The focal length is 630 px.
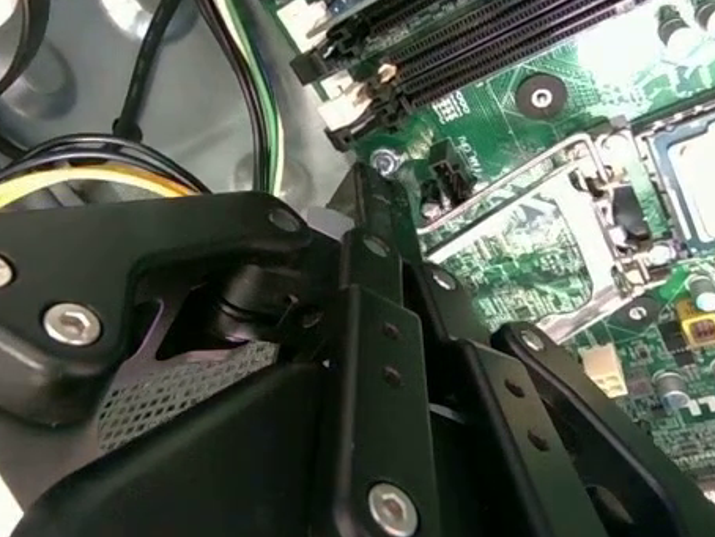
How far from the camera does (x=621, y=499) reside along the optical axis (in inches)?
3.88

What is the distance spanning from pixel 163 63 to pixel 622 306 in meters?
0.153

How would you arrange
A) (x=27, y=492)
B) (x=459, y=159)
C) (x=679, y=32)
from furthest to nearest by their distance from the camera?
(x=459, y=159), (x=679, y=32), (x=27, y=492)

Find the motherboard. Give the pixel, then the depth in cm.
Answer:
(704, 326), 18.0 cm

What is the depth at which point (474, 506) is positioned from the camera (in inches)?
3.18

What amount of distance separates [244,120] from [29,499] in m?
0.136

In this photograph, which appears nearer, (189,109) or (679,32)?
(679,32)

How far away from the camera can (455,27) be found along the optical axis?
5.59 inches

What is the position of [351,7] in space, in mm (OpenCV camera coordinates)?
(-1, -50, 118)

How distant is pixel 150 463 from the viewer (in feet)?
0.208

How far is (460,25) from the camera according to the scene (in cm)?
14.1

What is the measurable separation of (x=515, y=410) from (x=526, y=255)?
99 millimetres

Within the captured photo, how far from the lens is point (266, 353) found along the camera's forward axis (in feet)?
0.333

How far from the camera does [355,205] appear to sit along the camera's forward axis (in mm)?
138

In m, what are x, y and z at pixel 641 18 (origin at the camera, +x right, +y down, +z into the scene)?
(0.064, -0.056, 0.139)

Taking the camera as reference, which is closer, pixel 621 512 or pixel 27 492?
pixel 27 492

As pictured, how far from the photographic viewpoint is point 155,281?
9.2 cm

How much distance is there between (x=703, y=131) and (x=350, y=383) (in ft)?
0.380
